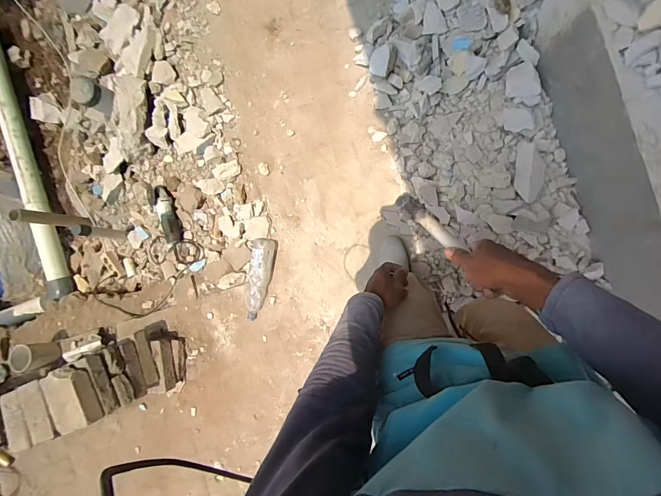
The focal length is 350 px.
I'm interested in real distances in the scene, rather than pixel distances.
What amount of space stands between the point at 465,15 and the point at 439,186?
584 mm

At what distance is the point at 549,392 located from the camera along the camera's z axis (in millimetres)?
333

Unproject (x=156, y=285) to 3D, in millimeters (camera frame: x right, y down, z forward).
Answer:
(-922, 198, 1879)

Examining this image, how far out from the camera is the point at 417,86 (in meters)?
1.393

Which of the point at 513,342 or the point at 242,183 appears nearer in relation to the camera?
the point at 513,342

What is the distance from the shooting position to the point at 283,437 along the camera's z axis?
1.187 ft

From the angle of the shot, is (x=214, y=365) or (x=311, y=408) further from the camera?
(x=214, y=365)

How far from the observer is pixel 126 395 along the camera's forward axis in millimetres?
1414

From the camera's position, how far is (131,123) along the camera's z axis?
5.130 feet

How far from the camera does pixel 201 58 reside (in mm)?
1685

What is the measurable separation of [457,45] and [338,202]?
0.717 metres

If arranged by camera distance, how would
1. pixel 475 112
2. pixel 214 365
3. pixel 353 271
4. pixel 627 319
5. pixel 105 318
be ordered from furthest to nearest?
pixel 105 318 → pixel 214 365 → pixel 353 271 → pixel 475 112 → pixel 627 319

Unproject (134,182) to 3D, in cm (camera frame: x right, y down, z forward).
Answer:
(-97.1, -32.5, 174.8)

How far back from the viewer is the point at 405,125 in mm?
1406

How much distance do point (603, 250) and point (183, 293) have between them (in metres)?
1.684

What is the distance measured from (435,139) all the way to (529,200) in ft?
1.364

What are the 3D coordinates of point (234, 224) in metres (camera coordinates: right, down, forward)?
(-0.429, -0.104, 1.584)

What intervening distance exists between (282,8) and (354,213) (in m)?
1.000

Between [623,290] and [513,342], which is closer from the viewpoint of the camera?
[513,342]

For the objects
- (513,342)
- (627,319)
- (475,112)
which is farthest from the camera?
(475,112)

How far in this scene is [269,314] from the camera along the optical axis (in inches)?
61.76

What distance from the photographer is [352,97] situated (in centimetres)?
149.4

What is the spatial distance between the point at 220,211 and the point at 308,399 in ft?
4.384
